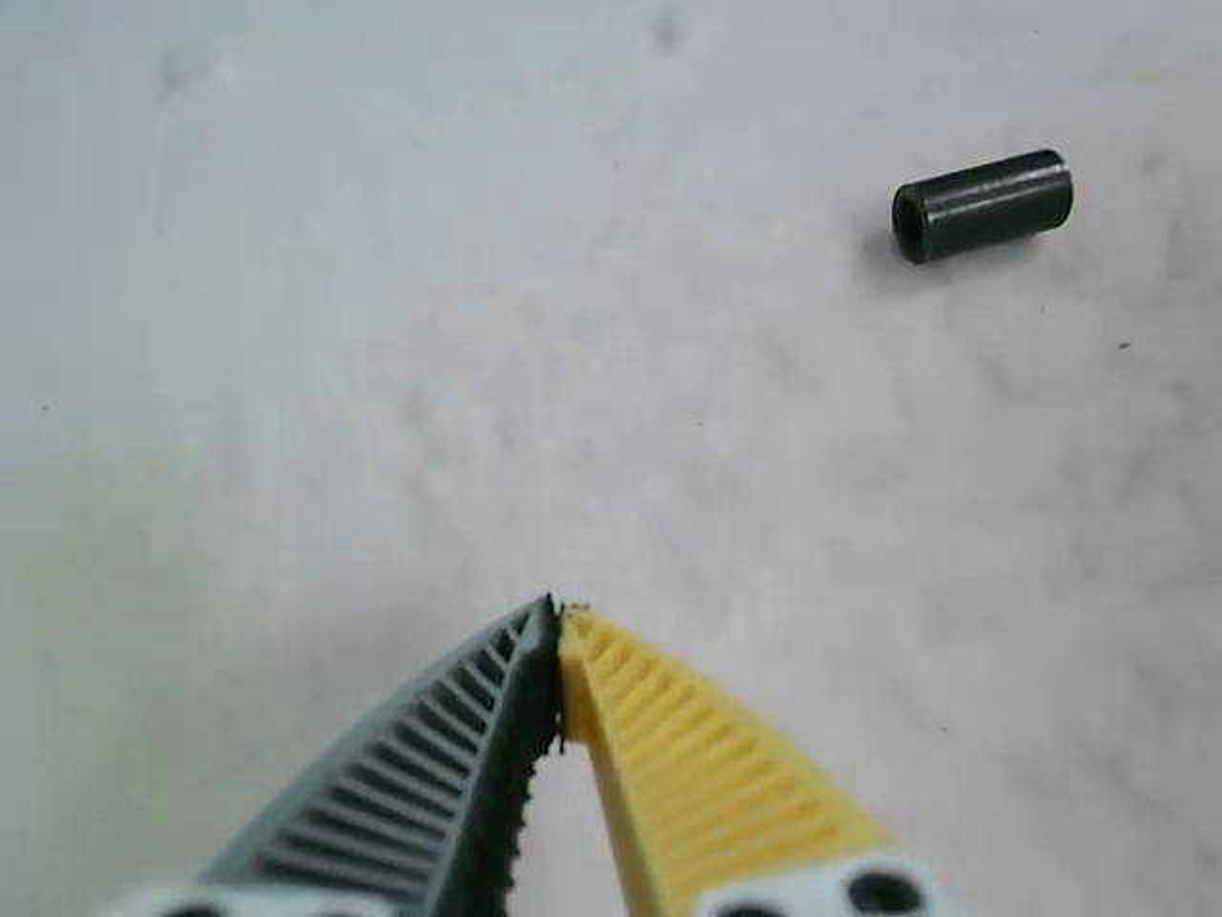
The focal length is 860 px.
**How wide do my fingers need to spread to hold the loose black sleeve seen at column 984, row 203? [centimetres]**
1.8

